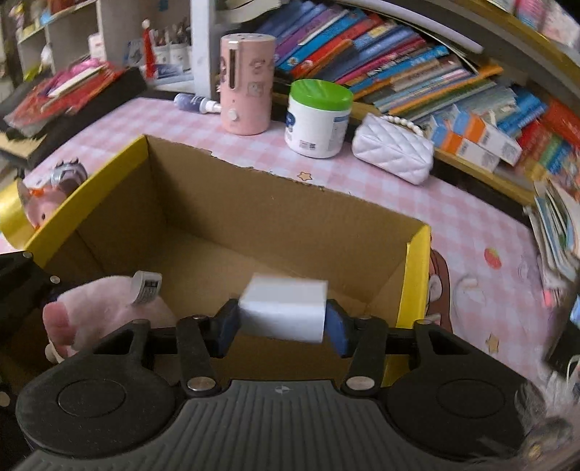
| pink checked table (x, y) | (471, 231) |
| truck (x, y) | not in view |
| green-lidded white jar position in the image | (319, 116) |
| the spot at (227, 257) distance from viewpoint | 27 cm |
| pink cylinder pixel | (246, 83) |
